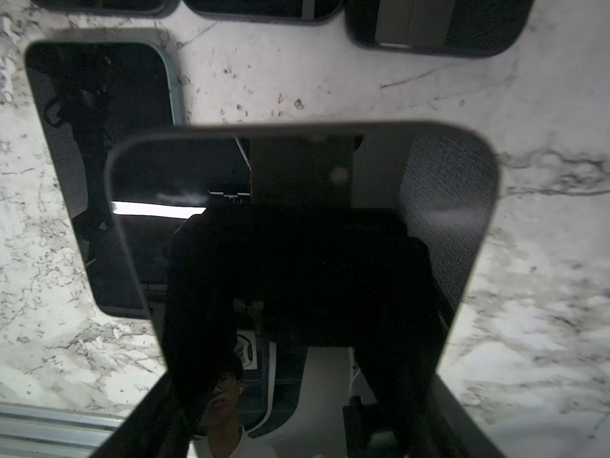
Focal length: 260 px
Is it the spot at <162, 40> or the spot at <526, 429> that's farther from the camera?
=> spot at <526, 429>
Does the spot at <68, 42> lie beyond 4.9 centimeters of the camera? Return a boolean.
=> true
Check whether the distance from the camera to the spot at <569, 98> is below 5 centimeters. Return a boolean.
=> false
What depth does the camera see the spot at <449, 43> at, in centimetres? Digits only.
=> 10.7
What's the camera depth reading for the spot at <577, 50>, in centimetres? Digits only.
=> 11.5
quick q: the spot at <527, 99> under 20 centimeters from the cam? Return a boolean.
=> true
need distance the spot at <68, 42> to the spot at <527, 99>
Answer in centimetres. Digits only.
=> 20.8
